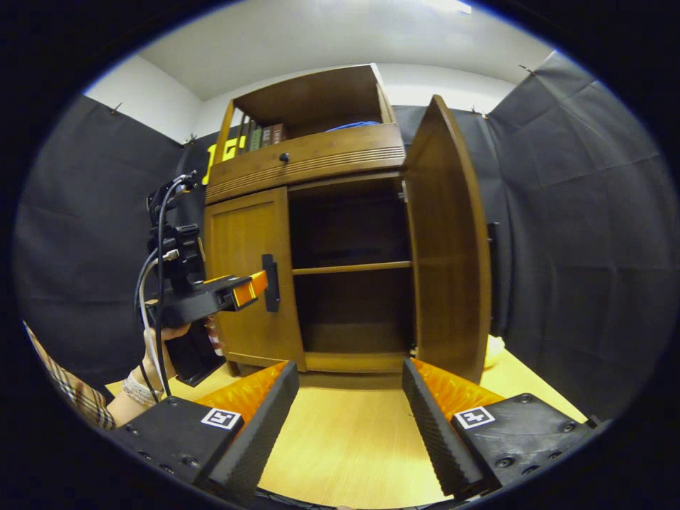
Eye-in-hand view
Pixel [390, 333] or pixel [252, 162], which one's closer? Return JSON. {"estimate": "pixel [252, 162]"}
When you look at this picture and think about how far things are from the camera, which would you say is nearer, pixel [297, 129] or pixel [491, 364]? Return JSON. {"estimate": "pixel [491, 364]"}
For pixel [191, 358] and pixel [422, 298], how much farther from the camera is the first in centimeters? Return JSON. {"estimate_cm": 15.8}
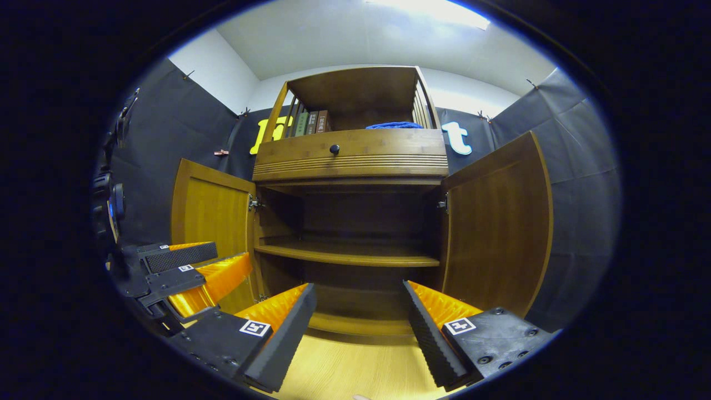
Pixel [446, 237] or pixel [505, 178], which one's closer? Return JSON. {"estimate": "pixel [505, 178]"}
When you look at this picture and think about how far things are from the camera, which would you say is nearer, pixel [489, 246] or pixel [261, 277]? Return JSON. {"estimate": "pixel [489, 246]"}
